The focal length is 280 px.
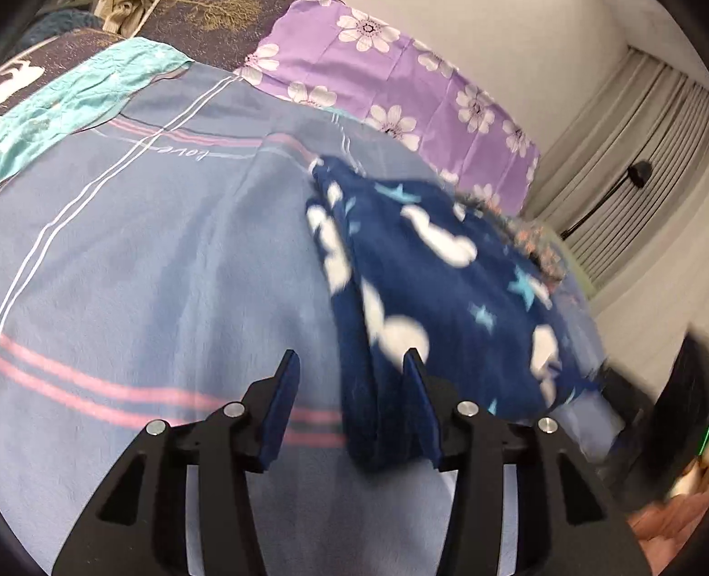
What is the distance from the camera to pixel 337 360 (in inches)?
6.28

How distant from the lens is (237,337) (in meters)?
0.140

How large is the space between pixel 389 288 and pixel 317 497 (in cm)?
12.2

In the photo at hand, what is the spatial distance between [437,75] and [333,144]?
0.871 meters

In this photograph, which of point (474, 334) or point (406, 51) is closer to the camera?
point (474, 334)

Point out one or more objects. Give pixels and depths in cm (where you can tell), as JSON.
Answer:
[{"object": "crumpled patterned cloth", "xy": [534, 236]}, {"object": "purple floral pillow", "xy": [402, 86], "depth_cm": 88.4}, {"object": "navy star-and-cloud fleece garment", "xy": [429, 281], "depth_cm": 18.1}, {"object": "blue striped bedsheet", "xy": [152, 263], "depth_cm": 14.6}]

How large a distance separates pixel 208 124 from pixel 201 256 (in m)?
0.308

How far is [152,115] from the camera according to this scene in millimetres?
276

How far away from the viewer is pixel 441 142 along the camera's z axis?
1.034 m

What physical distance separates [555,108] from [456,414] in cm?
198.2

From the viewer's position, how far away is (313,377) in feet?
0.479

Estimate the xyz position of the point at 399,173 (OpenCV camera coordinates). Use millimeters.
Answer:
(98, -251, 575)

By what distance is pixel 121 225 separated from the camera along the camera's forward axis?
151 millimetres

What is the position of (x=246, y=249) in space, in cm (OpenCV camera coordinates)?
(-7.6, -2.7, 18.6)

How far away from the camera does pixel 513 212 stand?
4.323ft

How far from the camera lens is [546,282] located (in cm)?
56.7

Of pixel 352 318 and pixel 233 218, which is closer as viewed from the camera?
pixel 352 318

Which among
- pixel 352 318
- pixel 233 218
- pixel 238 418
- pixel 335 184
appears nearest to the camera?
pixel 238 418
